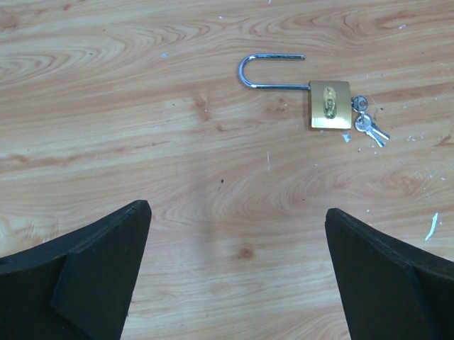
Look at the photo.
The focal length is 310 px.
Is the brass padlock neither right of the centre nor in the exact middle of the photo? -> no
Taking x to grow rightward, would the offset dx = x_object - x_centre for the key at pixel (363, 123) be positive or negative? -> positive
